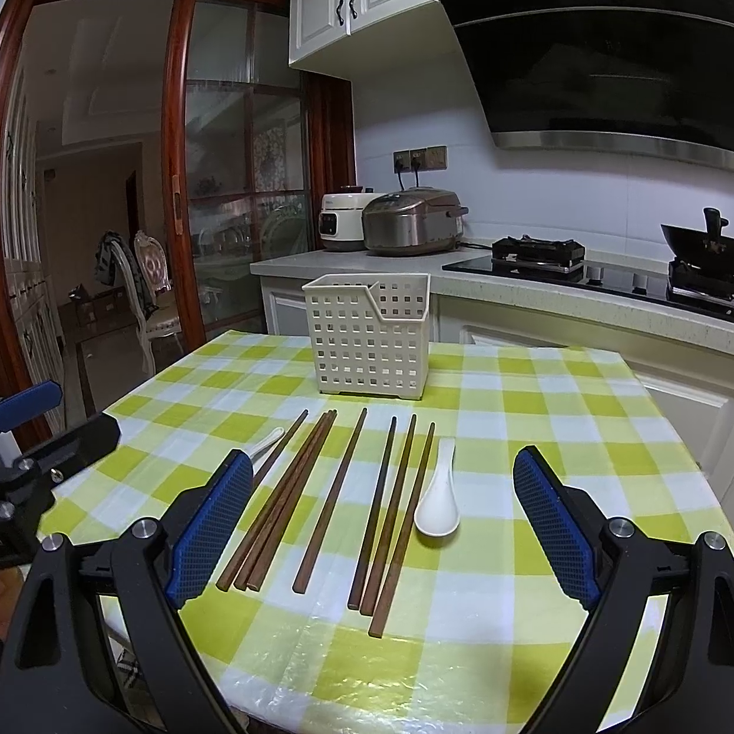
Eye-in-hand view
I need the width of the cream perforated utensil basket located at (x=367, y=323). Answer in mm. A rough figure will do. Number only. 149
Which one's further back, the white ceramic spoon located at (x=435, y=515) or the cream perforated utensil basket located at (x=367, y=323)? cream perforated utensil basket
